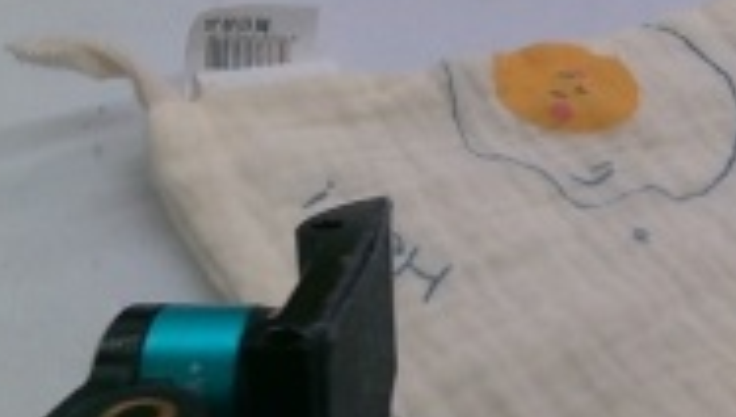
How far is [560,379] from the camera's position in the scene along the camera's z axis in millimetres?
154

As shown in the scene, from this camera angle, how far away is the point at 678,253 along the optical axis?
176mm

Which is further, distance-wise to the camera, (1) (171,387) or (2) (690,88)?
(2) (690,88)

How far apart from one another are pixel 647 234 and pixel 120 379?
0.429ft

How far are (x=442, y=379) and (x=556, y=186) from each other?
0.057 metres

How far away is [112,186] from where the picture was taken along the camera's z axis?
0.179 m

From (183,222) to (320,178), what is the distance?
29 mm

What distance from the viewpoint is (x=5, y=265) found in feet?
0.543

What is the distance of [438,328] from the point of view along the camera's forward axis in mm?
160

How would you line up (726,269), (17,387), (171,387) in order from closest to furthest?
(171,387)
(17,387)
(726,269)

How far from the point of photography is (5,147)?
0.185 m

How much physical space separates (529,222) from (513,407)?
4.5cm

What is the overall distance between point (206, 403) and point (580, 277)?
0.372 ft

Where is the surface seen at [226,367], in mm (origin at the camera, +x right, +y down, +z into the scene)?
(-12, 14, 78)

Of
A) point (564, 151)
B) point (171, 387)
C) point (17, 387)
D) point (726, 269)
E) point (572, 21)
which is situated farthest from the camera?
point (572, 21)

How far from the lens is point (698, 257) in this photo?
176mm

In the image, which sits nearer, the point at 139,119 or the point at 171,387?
the point at 171,387

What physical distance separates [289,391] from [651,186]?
0.452ft

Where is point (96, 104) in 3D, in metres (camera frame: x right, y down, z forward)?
(-0.057, -0.022, 0.195)

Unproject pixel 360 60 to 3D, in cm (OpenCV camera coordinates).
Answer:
(-0.1, -3.6, 21.2)

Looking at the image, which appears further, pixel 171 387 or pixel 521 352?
pixel 521 352

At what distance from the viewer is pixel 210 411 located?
0.071 m

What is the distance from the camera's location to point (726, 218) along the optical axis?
0.604ft
